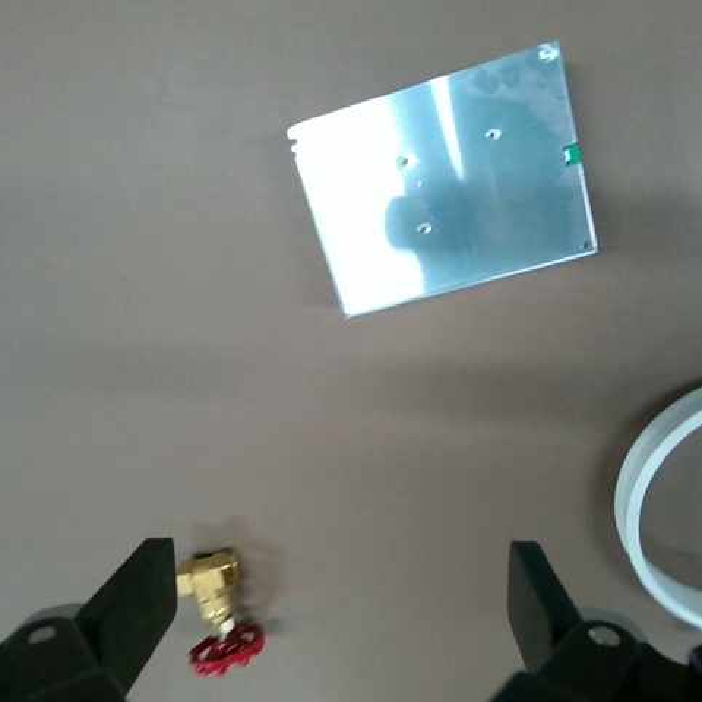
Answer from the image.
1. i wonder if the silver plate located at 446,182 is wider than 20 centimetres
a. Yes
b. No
b
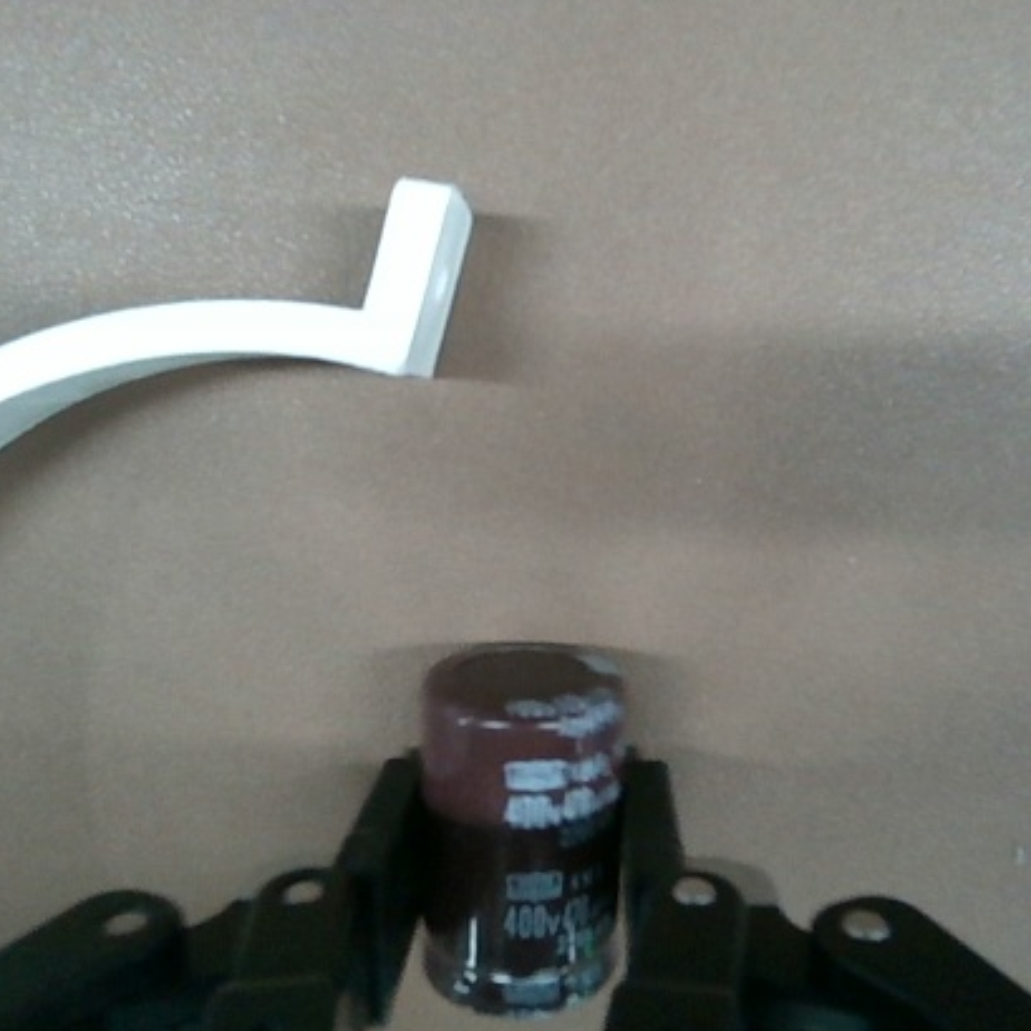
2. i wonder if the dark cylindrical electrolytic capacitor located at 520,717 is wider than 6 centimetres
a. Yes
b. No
b
